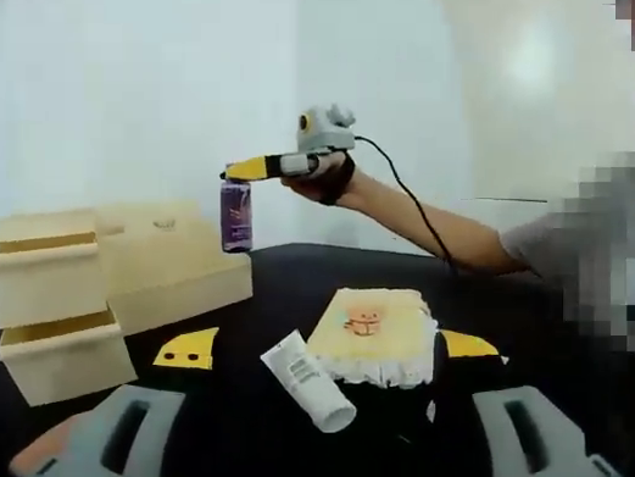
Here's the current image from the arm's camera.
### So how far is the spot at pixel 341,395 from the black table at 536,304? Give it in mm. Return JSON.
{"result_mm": 324}

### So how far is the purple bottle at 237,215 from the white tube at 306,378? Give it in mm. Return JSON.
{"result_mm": 210}

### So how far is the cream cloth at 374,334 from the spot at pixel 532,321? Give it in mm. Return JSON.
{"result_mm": 215}

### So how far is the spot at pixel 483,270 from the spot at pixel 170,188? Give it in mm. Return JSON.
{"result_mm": 609}

